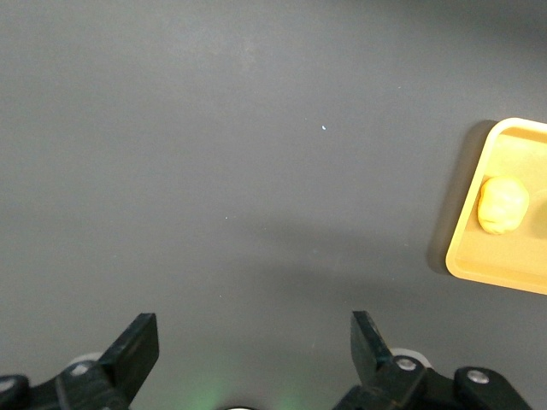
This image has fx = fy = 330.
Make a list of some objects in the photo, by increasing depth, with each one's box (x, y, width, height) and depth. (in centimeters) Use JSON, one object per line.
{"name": "yellow lemon", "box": [478, 176, 51, 58], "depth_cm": 49.8}
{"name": "yellow plastic tray", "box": [446, 118, 101, 177], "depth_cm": 52.2}

